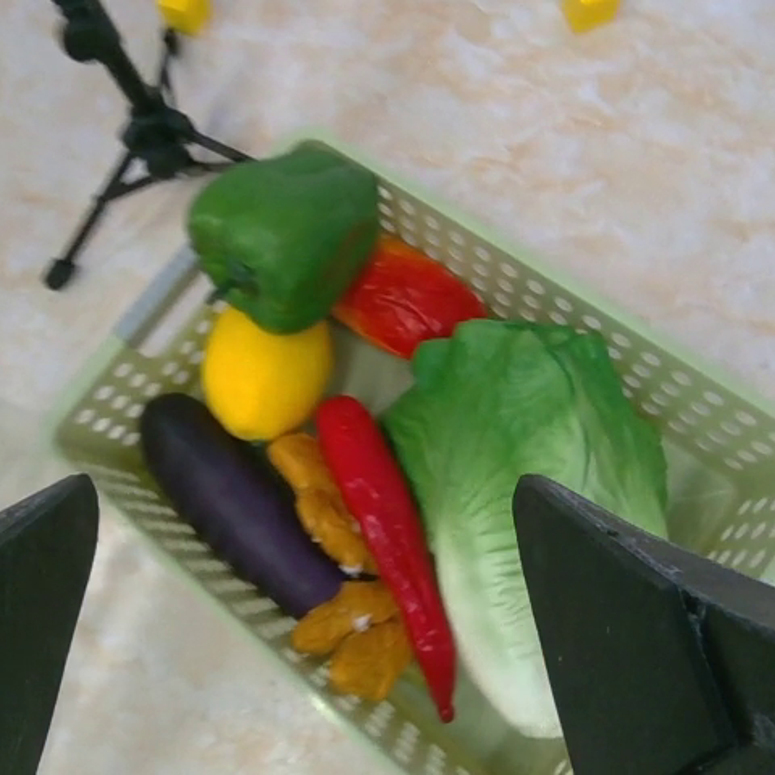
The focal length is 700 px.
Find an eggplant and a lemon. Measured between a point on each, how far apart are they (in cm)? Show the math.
Eggplant: at (230, 496), depth: about 34.5 cm
Lemon: at (268, 370), depth: about 34.6 cm
Offset in the image plane: about 6.5 cm
Depth offset = 34.6 - 34.5 = 0.1 cm
Distance = sqrt(offset in the image plane^2 + depth offset^2) = sqrt(6.5^2 + 0.1^2) = 6.5 cm
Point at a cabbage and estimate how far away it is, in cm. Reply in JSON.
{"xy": [515, 410], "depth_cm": 27.4}
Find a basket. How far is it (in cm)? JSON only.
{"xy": [758, 469], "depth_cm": 31.7}
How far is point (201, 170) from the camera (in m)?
0.443
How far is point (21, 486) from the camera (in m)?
0.418
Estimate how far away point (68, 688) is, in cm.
38.2
